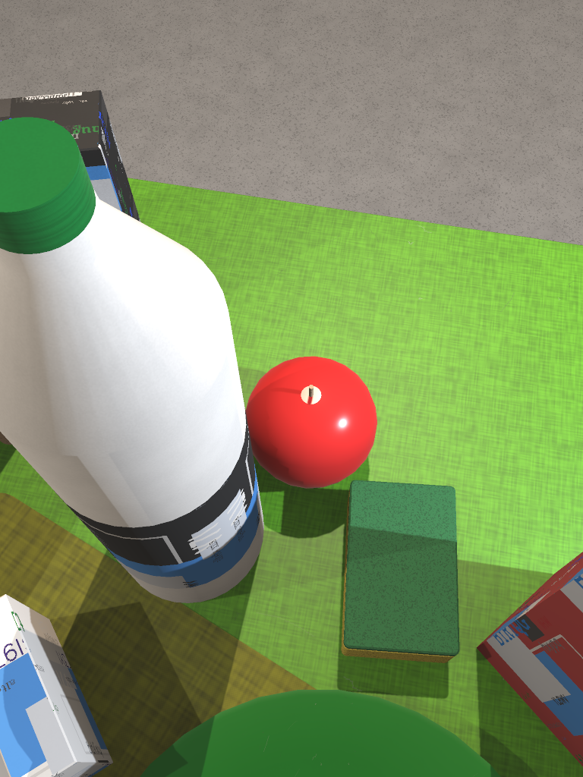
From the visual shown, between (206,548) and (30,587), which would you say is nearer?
(206,548)

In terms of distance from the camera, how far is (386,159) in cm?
176.4

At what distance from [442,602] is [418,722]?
0.062 m

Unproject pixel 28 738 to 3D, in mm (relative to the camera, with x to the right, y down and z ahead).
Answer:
(-119, 159, 341)

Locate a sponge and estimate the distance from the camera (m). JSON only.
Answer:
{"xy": [401, 572], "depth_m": 0.410}

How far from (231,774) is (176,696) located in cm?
5.2

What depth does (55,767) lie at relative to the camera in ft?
1.101

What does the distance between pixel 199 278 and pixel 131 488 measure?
76mm

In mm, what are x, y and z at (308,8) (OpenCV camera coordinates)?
(45, -1012, 2007)

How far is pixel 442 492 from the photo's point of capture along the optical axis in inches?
16.92

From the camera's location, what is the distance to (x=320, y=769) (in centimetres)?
39.1

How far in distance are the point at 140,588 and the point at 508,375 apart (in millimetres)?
272

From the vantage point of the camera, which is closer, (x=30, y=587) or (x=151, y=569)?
(x=151, y=569)

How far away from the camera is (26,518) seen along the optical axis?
463mm

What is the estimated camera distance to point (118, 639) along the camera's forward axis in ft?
1.410

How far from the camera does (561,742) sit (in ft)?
1.318

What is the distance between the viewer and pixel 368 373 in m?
0.505
